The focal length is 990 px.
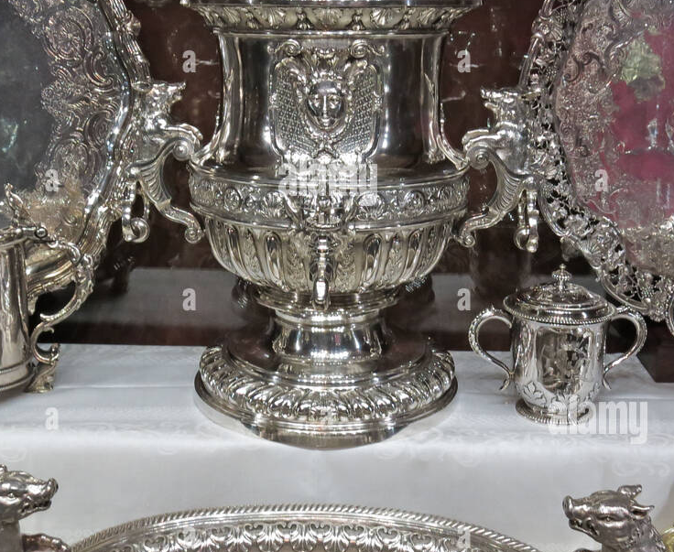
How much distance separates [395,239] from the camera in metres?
1.15

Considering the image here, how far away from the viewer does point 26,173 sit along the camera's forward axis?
4.49 ft

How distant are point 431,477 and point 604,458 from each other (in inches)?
7.9

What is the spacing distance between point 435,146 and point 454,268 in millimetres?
316

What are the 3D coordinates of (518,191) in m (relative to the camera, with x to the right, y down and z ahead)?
(0.23, -0.11, 1.26)

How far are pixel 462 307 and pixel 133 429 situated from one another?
1.78ft

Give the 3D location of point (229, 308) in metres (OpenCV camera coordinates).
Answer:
(-0.16, 0.05, 1.51)

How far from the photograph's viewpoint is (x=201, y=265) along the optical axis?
149 centimetres

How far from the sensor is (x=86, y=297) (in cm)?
141

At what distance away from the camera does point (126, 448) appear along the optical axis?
1.18 metres

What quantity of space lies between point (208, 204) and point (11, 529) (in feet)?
1.55

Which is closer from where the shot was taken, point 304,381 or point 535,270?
point 304,381

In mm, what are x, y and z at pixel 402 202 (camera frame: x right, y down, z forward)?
(75, -84, 1129)

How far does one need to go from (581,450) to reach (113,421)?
22.1 inches

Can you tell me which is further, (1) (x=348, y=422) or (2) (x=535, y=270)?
(2) (x=535, y=270)

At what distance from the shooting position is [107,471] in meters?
1.19

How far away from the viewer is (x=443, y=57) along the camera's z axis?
4.36ft

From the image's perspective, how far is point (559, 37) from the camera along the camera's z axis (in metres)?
1.32

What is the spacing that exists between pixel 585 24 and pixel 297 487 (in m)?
0.72

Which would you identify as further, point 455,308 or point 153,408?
point 455,308

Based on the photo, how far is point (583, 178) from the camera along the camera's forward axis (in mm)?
1360
